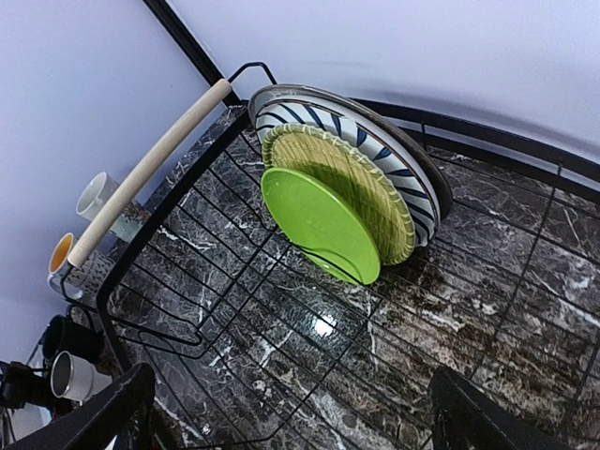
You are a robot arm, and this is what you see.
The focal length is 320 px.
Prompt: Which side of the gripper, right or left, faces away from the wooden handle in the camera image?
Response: right

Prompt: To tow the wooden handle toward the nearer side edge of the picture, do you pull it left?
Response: yes

